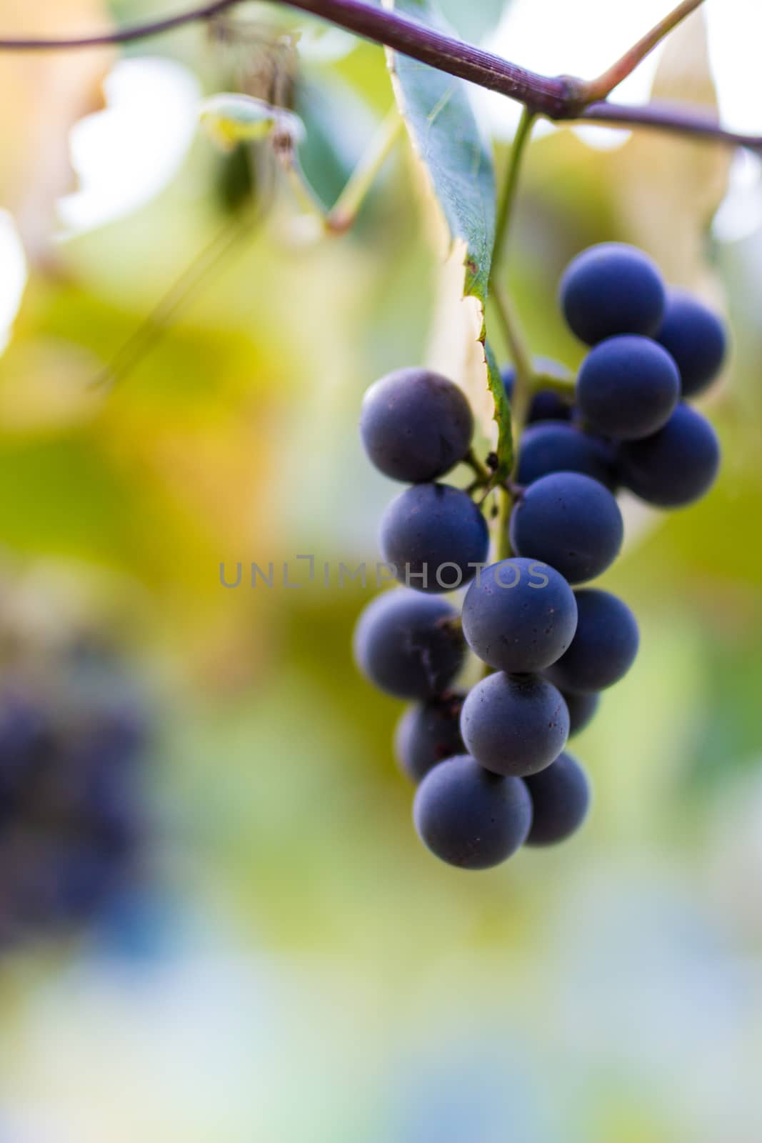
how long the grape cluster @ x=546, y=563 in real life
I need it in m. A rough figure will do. 0.08 meters
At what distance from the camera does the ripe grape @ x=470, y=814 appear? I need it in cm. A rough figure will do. 17 centimeters
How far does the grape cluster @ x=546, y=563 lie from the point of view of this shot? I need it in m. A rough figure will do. 0.17 meters
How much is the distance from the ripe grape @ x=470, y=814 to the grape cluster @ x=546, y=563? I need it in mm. 33 millimeters
